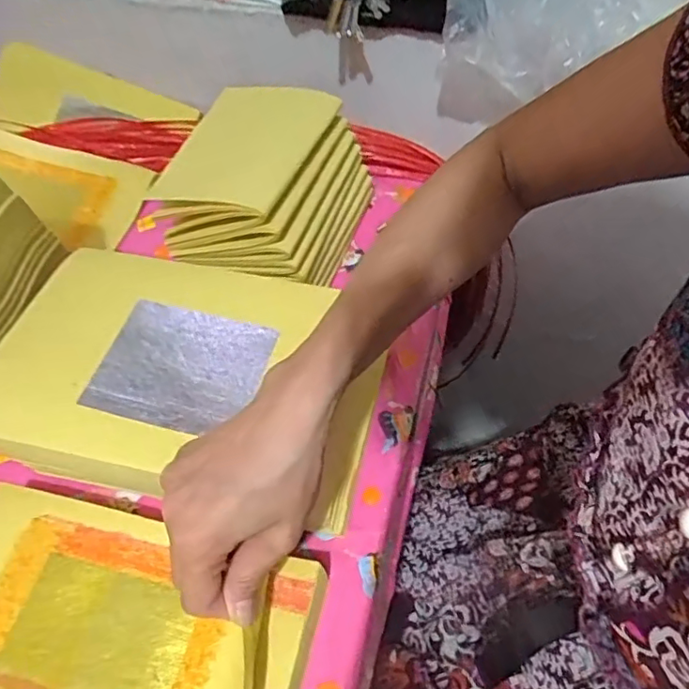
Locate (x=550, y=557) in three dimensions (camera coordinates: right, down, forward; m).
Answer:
(0.144, 0.149, 0.412)

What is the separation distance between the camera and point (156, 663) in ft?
1.11

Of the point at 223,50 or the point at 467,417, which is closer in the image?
the point at 223,50

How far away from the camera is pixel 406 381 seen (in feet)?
1.57

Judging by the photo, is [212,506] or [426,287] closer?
[212,506]

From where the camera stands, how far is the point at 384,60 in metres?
0.55

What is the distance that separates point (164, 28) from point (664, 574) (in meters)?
0.67

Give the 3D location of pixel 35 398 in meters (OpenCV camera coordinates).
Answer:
(-0.197, 0.034, 0.376)

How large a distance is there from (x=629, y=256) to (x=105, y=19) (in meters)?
0.80

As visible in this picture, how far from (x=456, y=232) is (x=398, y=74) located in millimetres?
291

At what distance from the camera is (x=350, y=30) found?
19.84 inches

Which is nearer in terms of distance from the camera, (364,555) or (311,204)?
(364,555)

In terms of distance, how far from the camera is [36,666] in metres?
0.34

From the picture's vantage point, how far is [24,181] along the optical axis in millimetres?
638

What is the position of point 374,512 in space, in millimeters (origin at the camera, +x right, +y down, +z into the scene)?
(21, 118, 416)

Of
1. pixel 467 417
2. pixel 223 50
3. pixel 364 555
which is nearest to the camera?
pixel 364 555

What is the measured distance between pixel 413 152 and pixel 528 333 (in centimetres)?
46.7

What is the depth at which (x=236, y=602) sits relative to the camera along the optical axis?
0.31 m

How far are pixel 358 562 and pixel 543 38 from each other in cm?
42.7

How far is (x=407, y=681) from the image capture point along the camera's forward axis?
1.728ft

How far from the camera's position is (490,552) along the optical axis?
46.6cm

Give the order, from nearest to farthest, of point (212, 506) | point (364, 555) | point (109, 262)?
point (212, 506) → point (364, 555) → point (109, 262)

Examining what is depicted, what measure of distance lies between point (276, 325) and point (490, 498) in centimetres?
23.4
